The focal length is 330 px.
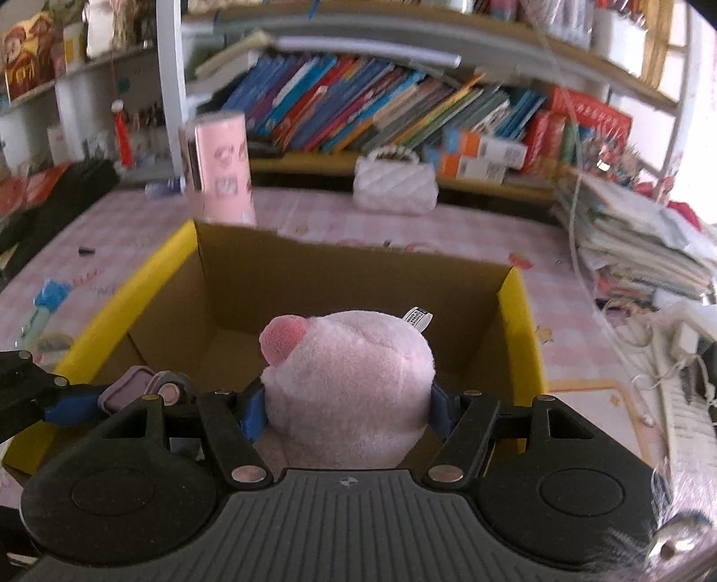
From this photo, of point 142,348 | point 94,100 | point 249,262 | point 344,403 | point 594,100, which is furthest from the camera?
point 94,100

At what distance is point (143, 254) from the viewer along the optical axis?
0.40 m

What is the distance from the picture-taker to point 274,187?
0.58 metres

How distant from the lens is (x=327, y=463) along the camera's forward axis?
3.91 inches

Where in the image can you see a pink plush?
(345,384)

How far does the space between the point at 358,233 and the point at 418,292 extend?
0.794 ft

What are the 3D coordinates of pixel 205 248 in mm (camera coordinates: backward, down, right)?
(-243, -39, -110)

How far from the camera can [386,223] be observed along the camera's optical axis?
0.47 m

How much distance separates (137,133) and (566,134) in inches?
38.55

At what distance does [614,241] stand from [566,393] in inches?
9.22

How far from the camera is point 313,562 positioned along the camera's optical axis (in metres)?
0.04

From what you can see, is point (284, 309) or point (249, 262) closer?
point (249, 262)

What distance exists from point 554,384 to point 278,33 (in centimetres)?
69.7

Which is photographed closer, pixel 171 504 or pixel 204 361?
pixel 171 504

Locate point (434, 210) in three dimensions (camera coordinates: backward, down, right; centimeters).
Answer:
(-51.1, -14.1, 14.0)

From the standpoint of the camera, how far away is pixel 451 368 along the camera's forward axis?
0.27m

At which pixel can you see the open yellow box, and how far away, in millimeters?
(520, 340), 167 millimeters

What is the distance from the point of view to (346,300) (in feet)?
0.79

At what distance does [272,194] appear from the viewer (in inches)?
21.01
